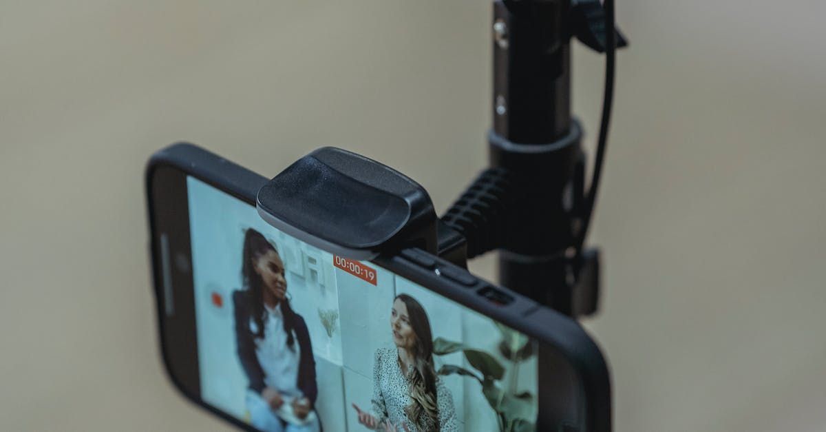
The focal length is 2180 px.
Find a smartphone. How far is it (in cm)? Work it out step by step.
Position in the image: (347, 326)
Endpoints: (153, 260), (608, 412)
Span in pixels = sqrt((608 - 153)^2 + (412 - 260)^2) = 480 px
Actual span ≈ 13.9 cm
Distance from the camera = focal length * actual span / span in pixels = 2180 * 13.9 / 480 = 63.1 cm
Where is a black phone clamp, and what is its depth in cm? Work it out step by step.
Position in the image: (348, 205)
Endpoints: (261, 189), (436, 223)
Span in pixels = sqrt((436 - 261)^2 + (223 - 189)^2) = 178 px
Actual span ≈ 4.9 cm
Distance from the camera = focal length * actual span / span in pixels = 2180 * 4.9 / 178 = 60.0 cm
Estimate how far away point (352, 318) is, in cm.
62.2
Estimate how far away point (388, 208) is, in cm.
59.3
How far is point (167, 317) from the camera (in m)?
0.710
